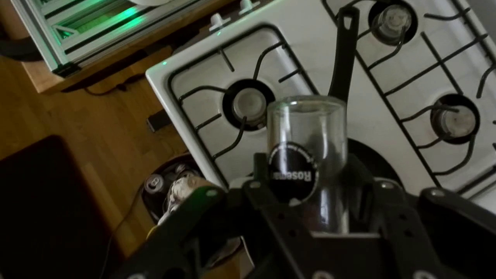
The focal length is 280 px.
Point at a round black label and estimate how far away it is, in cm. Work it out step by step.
Location: (293, 171)
Endpoints: (291, 142), (295, 198)
Size in the image = √((295 − 291)² + (198 − 142)²) = 56 px
Real size ≈ 2.8 cm
Distance = focal length × real size / size in the image = 280 × 2.8 / 56 = 14.0 cm
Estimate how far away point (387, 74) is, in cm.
53.2
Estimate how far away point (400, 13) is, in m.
0.541
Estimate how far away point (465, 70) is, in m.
0.539
